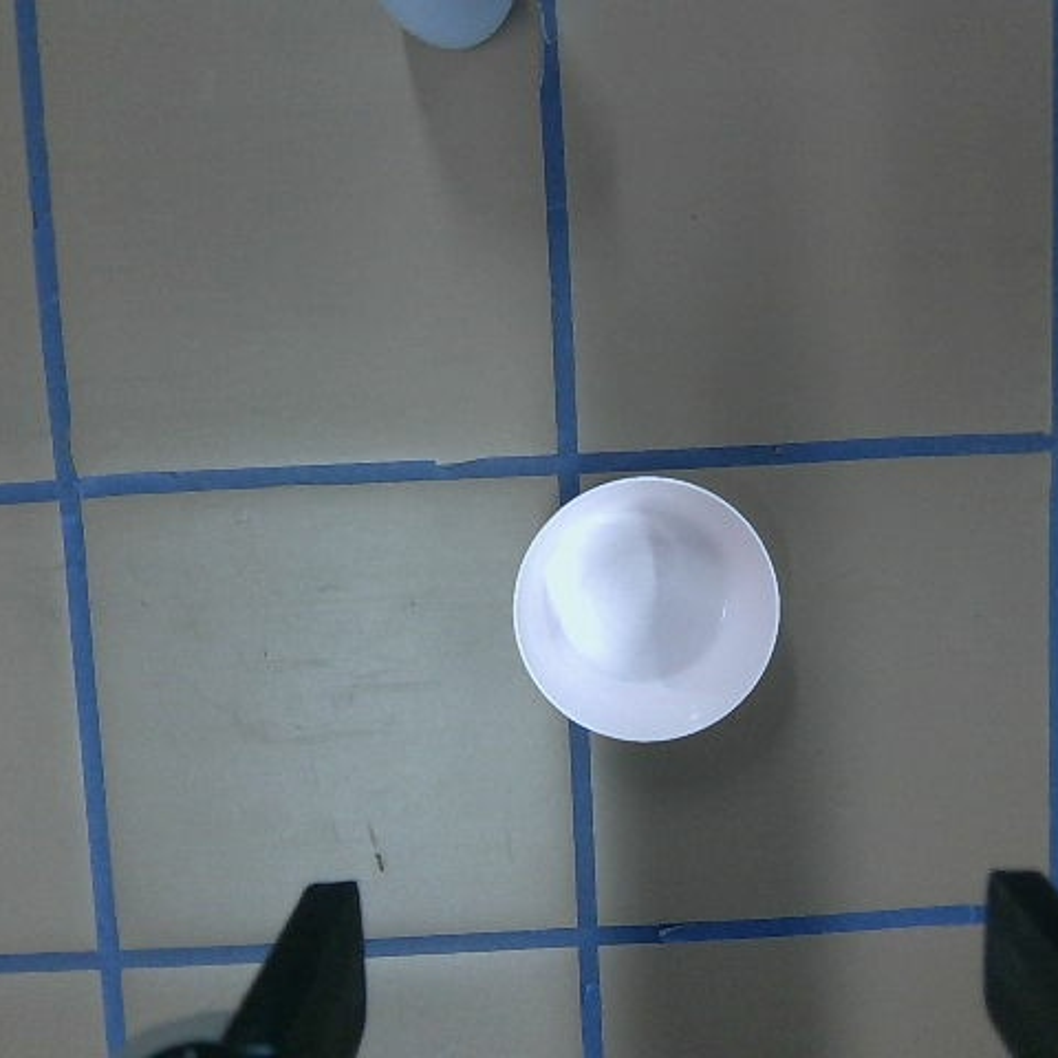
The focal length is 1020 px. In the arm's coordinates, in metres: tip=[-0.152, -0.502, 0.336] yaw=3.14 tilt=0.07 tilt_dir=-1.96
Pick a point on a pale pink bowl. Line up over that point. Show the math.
Pale pink bowl: pixel (646, 609)
Spot straight below the gripper: (601, 618)
Error right in the picture ≈ 0.022 m
Error up in the picture ≈ 0.004 m
Picture right, in the arm's axes = (cos(yaw), sin(yaw)) = (cos(3.14), sin(3.14)) = (-1.000, 0.002)
Picture up, in the arm's axes = (-sin(yaw), cos(yaw)) = (-0.002, -1.000)
Move = error right * picture right + error up * picture up = 0.022 * (-1.000, 0.002) + 0.004 * (-0.002, -1.000) = (-0.022, -0.004) m
Goal = tip + move = (-0.152, -0.502) + (-0.022, -0.004) = (-0.174, -0.506) m
Length of the move = sqrt((-0.022)^2 + (-0.004)^2) = 0.022 m
Lined up before moving (within 0.02 m)? 0.022 >= 0.02, so no
